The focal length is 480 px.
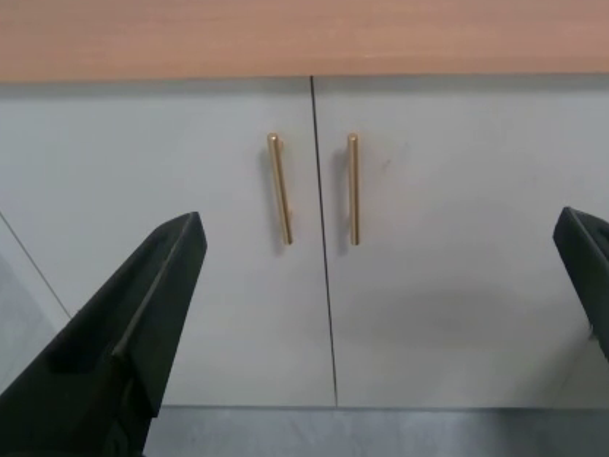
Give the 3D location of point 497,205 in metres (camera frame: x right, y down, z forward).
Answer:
(0.224, -0.027, 0.534)

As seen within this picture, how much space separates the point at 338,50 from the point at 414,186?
17.4 centimetres

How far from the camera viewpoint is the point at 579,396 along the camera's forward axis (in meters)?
0.792

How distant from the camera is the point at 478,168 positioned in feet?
1.650

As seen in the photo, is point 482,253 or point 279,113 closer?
point 279,113

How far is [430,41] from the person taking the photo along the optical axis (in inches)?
17.28

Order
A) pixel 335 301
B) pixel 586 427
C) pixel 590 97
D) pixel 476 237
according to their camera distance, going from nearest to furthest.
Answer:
pixel 590 97
pixel 476 237
pixel 335 301
pixel 586 427

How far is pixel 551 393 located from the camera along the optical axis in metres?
0.801

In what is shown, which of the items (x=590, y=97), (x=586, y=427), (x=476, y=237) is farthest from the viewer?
(x=586, y=427)

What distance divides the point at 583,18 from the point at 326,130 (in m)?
0.306

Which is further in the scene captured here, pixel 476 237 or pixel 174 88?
pixel 476 237

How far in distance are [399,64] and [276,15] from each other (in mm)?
169

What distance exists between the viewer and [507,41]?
1.426 ft

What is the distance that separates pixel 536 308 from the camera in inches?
25.73

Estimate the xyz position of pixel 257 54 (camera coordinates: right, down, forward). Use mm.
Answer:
(-40, -153, 430)

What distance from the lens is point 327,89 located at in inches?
17.86

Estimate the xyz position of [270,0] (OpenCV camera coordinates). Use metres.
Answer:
(-0.037, -0.261, 0.559)

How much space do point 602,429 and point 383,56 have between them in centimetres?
89.3

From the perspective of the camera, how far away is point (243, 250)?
0.610m

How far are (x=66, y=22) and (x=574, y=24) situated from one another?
0.530 meters

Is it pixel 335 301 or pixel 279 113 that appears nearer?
pixel 279 113

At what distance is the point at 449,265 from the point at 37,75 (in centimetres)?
49.2

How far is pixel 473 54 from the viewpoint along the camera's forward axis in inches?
16.13
